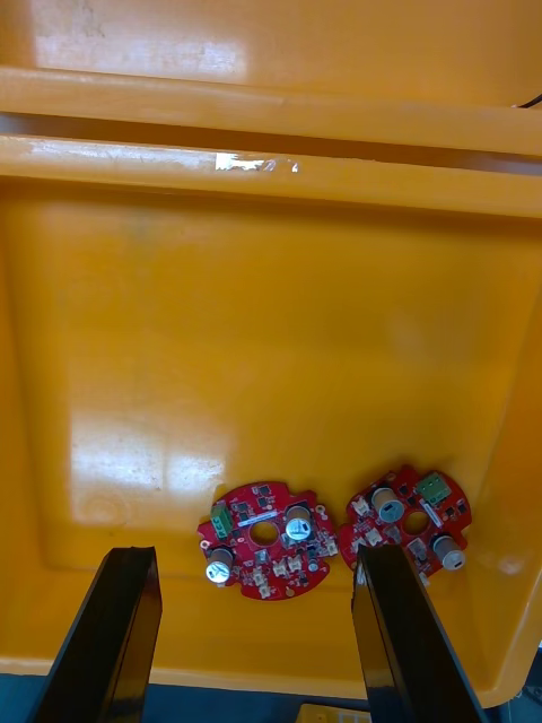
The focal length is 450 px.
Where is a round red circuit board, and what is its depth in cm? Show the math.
Pixel: (234, 523)
Edges: (233, 559), (326, 512)
Span in the image = √((326 - 233)² + (559 - 512)²) = 104 px
Real span ≈ 7.4 cm
Depth = focal length · real span / span in the image = 450 · 7.4 / 104 = 32.0 cm
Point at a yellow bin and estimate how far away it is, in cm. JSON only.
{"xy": [217, 264], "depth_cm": 24.4}
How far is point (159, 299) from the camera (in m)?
0.252
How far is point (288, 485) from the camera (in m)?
0.294
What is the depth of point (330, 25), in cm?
20.5
